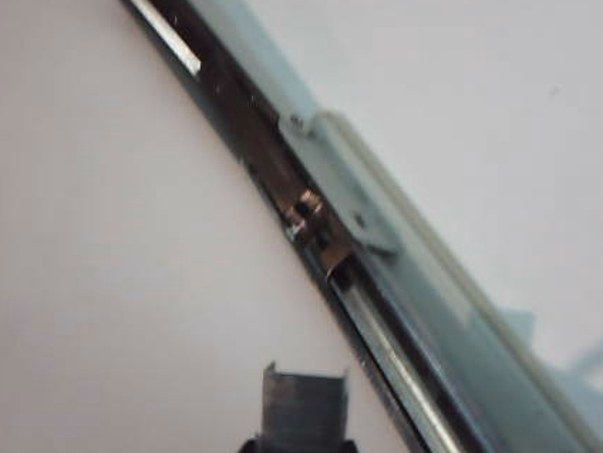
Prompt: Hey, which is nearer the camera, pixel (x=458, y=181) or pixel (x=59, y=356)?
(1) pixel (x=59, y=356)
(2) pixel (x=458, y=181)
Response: 2

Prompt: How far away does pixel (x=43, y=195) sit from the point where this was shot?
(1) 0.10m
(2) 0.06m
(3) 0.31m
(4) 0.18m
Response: 3

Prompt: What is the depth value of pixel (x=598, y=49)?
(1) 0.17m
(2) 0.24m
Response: 1

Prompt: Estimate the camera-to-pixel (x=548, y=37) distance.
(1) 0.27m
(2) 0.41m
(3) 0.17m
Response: 3

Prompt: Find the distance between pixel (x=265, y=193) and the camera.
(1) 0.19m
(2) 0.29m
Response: 1

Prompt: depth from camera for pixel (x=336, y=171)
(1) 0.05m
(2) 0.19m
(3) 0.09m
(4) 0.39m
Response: 2

